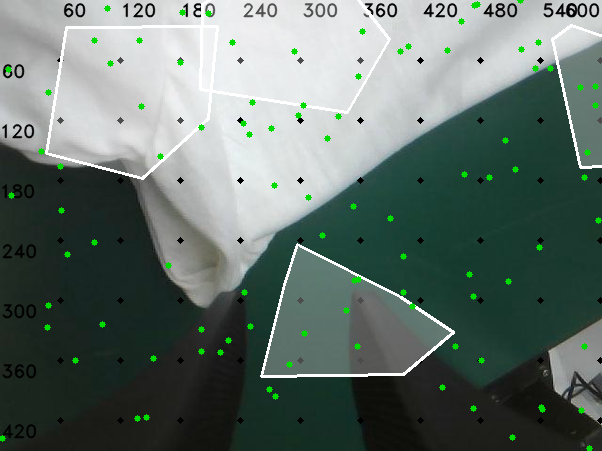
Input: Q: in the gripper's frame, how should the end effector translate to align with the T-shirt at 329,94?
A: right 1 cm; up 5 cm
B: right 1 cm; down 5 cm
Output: A
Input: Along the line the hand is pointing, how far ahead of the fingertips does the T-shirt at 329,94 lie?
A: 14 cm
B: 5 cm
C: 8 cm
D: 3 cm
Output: C
